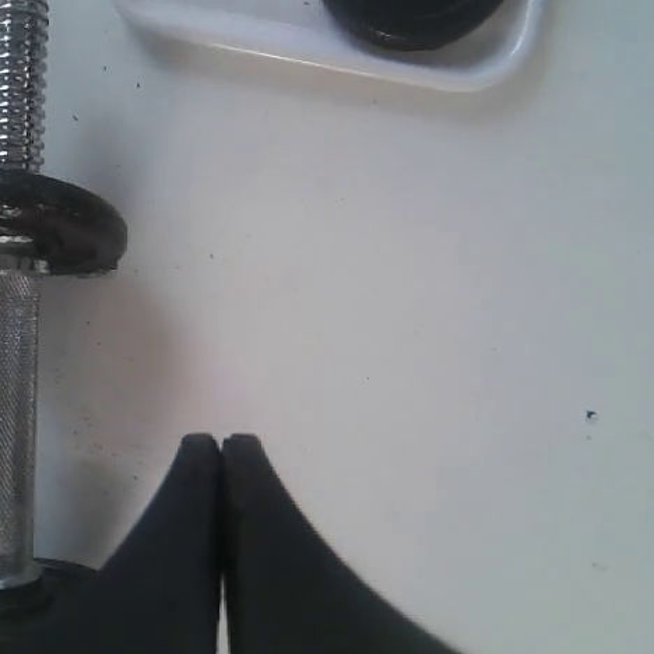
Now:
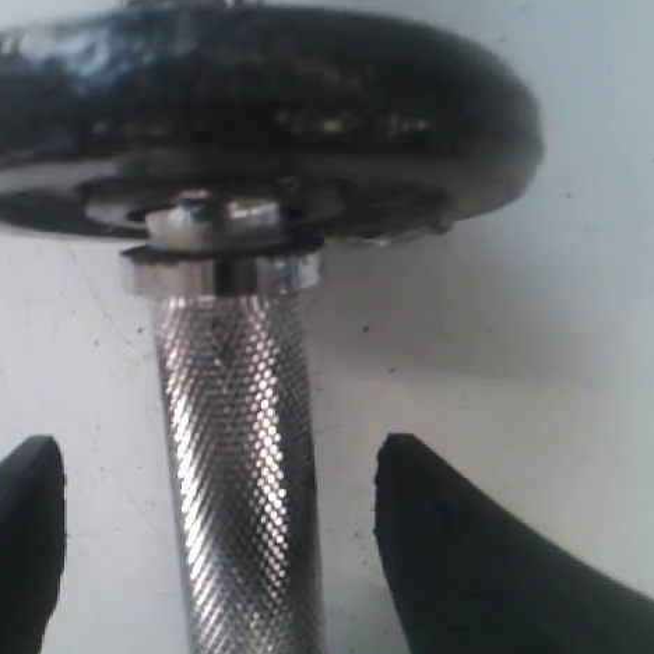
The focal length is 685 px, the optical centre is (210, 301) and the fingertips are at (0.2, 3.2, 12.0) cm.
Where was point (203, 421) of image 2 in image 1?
out of view
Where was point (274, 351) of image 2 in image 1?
[23, 297]
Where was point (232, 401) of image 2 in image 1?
[4, 318]
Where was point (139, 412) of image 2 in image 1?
out of view
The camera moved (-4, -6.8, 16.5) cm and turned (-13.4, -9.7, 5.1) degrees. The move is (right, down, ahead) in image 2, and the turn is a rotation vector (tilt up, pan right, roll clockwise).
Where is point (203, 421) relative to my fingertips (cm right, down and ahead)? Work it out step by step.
In image 1: out of view, so can't triangulate
Estimated depth ≈ 10.1 cm
Right of the camera = (x − centre x) × depth ÷ focal length = (203 − 210) × 10.1 ÷ 685 = -0.1 cm
Down from the camera = (y − centre y) × depth ÷ focal length = (421 − 301) × 10.1 ÷ 685 = 1.8 cm
Offset = (right, down, depth) − fingertips = (-0.1, 1.8, 10.1) − (0.2, 3.2, 12.0) = (-0.3, -1.4, -1.9) cm
Between the fingers? no
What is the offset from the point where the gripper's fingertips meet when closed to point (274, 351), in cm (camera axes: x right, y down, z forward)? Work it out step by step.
In image 1: (23, 297)
Lens distortion: small
Corrected for the turn = (23, 297) rotated by (13.4, 9.7, -5.1) degrees = (134, 148)
Disparity in y = 148 − 351 = -203 px
Pixels from centre = 148 − 301 = -153 px
Depth = (focal length × move down − pixels from centre × move ahead) ÷ disparity = (685 × (-6.8) − (-153) × 16.5) ÷ (-203) = (-4658 − (-2524.5)) ÷ (-203) = -2133.5 ÷ (-203) = 10.5 cm
Right of the camera = (x − centre x) × depth ÷ focal length = (274 − 210) × 10.5 ÷ 685 = 1.0 cm
Down from the camera = (y − centre y) × depth ÷ focal length = (351 − 301) × 10.5 ÷ 685 = 0.8 cm
Offset = (right, down, depth) − fingertips = (1.0, 0.8, 10.5) − (0.2, 3.2, 12.0) = (0.8, -2.4, -1.5) cm
Between the fingers? no
